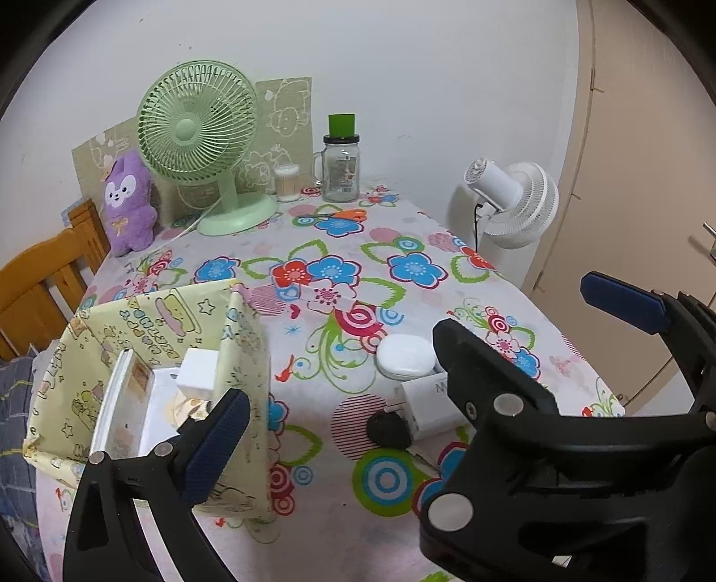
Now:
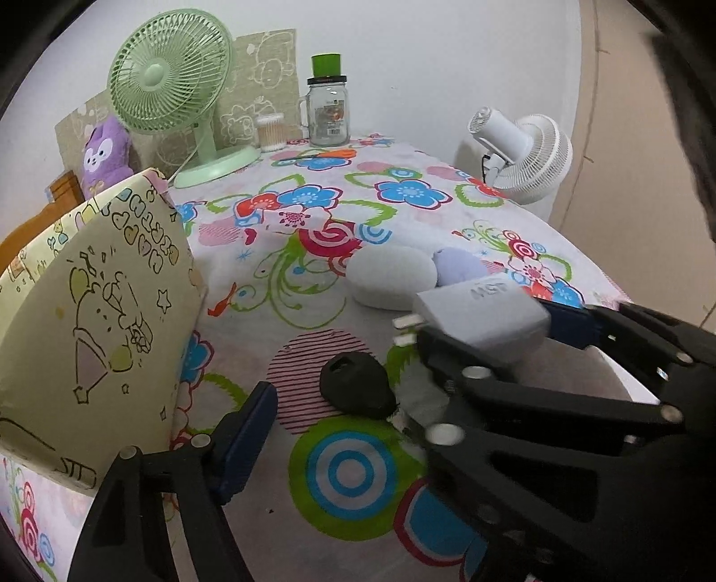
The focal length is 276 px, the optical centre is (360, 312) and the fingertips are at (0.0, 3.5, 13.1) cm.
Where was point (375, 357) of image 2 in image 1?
[398, 414]
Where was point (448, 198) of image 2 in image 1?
[445, 275]
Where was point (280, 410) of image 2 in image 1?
[342, 446]
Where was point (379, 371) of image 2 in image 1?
[400, 423]
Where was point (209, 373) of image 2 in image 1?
[289, 425]
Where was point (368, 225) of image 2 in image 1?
[386, 308]
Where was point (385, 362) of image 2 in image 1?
[404, 416]
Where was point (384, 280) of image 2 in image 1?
[400, 362]
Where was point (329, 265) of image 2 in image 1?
[360, 344]
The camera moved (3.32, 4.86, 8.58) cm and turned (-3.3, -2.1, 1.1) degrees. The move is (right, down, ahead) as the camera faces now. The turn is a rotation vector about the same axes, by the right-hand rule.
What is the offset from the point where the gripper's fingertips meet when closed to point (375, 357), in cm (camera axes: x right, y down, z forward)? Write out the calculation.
In image 1: (398, 414)
Lens distortion: too large to triangulate
Estimated depth: about 13.9 cm
Right of the camera = (x - centre x) * depth / focal length = (375 - 360) * 13.9 / 276 = 0.8 cm
Down from the camera = (y - centre y) * depth / focal length = (357 - 312) * 13.9 / 276 = 2.3 cm
From the fingertips = (right, down, depth) - fingertips = (0.8, 2.3, 13.9) - (0.0, 3.5, 13.1) = (0.8, -1.2, 0.8) cm
Between the fingers? maybe
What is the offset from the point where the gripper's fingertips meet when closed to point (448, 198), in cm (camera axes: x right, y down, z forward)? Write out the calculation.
In image 1: (445, 275)
Lens distortion: too large to triangulate
Estimated depth: about 26.9 cm
Right of the camera: about 9.5 cm
Down from the camera: about -12.3 cm
From the fingertips = (right, down, depth) - fingertips = (9.5, -12.3, 26.9) - (0.0, 3.5, 13.1) = (9.5, -15.8, 13.8) cm
Between the fingers? no
